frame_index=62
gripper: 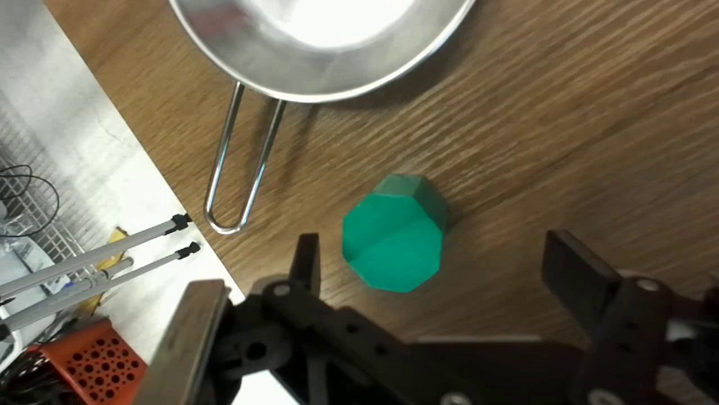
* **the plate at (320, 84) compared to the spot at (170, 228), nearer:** plate at (320, 84)
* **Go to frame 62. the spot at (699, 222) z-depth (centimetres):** 17
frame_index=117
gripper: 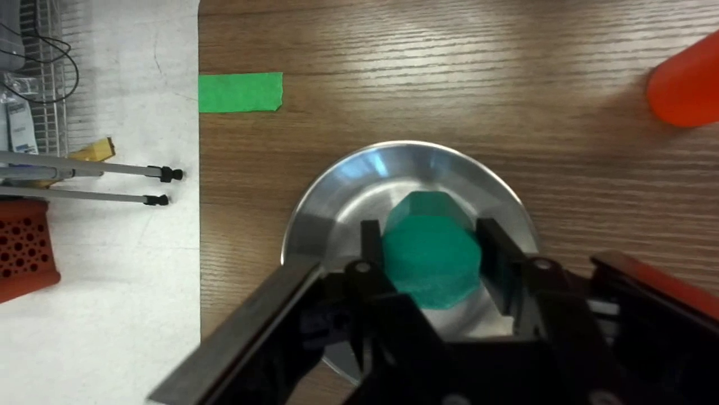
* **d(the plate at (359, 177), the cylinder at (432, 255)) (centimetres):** 10
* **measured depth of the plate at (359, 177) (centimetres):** 24
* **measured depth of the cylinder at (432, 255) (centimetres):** 15
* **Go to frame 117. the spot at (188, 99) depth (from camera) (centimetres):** 108
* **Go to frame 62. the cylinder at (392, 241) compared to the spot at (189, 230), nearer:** cylinder at (392, 241)
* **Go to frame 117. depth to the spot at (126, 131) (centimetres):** 114
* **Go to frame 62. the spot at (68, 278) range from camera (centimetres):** 107
